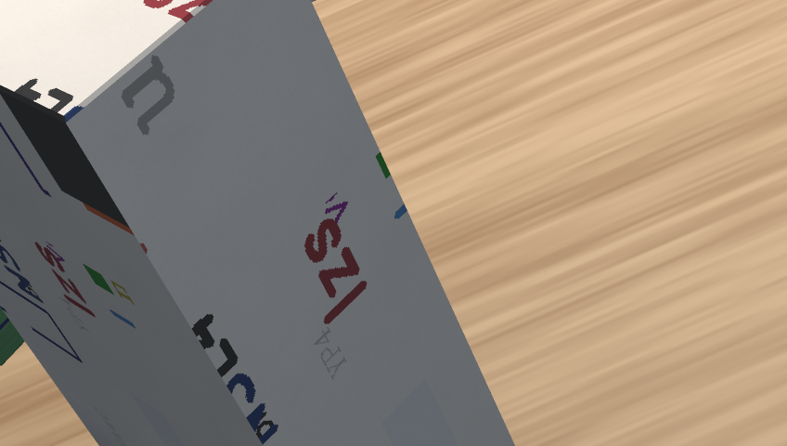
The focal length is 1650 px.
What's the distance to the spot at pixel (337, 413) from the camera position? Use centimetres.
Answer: 39.3
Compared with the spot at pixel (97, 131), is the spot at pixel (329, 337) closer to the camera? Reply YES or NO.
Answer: NO
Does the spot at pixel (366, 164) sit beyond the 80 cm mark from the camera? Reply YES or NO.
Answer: NO
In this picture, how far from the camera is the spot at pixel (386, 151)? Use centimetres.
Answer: 61.2
